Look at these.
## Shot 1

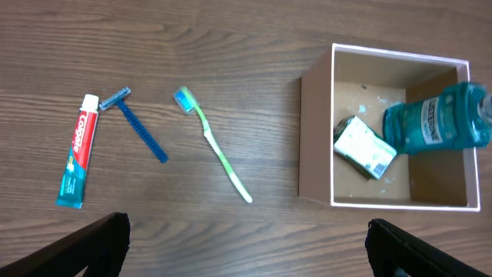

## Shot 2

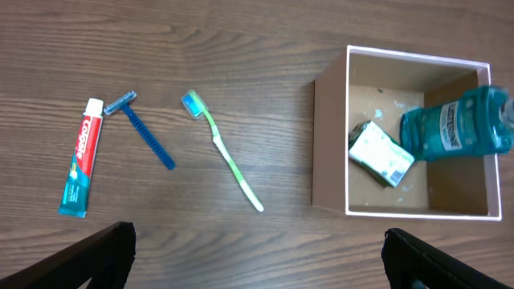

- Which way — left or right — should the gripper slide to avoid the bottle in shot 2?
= left
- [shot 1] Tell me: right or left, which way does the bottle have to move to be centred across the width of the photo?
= left
